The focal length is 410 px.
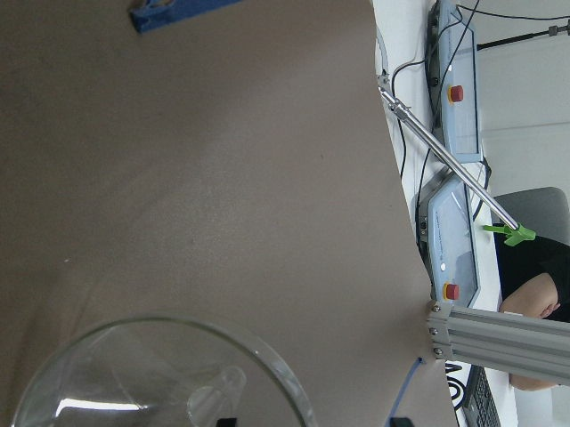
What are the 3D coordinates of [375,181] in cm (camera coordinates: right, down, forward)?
(8.2, -3.1, 37.3)

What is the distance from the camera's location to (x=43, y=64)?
16.2 cm

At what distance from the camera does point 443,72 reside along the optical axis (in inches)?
28.34

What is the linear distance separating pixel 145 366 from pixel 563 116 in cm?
228.0

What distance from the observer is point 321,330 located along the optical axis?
0.313 metres

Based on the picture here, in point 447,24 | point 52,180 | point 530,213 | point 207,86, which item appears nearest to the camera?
point 52,180

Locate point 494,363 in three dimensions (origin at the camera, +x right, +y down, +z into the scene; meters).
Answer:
(0.221, 0.157, 0.435)

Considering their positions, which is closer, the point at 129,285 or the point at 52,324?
the point at 52,324

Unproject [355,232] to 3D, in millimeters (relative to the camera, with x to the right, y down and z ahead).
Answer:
(60, 15, 349)

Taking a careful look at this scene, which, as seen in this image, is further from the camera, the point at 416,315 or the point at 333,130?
the point at 416,315

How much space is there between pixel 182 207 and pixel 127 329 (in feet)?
0.211

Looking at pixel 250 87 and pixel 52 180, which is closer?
pixel 52 180

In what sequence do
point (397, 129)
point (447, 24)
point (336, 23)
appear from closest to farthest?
point (336, 23) → point (397, 129) → point (447, 24)

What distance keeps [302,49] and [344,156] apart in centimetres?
8.9

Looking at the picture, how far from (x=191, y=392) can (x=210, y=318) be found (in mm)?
39

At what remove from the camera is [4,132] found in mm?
152

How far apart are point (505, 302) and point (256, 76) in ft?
3.940

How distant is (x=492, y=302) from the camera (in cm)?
112.9

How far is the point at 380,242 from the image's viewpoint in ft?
1.255

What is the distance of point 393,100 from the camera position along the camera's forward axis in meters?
0.589

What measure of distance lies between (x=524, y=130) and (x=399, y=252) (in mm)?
2011

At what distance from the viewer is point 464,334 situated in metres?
0.442

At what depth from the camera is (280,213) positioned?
27.5 cm
